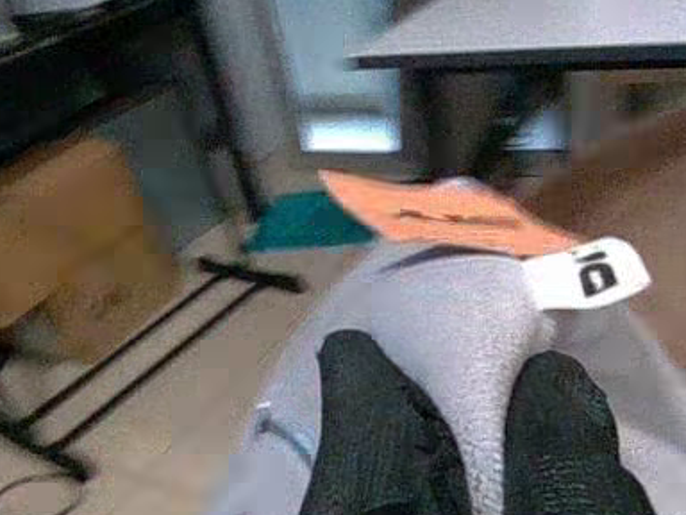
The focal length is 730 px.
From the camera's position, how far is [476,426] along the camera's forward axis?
2.69 inches

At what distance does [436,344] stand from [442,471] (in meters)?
0.020

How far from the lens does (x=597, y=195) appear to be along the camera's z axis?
50.4cm

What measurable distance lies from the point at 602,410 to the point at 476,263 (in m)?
0.031

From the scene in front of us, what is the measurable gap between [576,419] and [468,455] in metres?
0.011

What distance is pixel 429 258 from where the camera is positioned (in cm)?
10.6

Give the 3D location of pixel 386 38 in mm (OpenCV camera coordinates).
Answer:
(52, -248, 846)

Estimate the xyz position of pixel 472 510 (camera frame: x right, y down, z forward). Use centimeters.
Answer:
(1.2, 2.2, 6.3)

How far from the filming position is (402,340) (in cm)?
8.5

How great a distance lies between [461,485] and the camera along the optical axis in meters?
0.063

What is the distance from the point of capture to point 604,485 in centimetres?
6.1

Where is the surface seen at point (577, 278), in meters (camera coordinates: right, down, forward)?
(0.033, 0.003, 0.100)

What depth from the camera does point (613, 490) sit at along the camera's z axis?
6.1cm

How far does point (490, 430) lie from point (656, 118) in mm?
539

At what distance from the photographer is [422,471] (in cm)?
6.3

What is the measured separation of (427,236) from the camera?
115mm
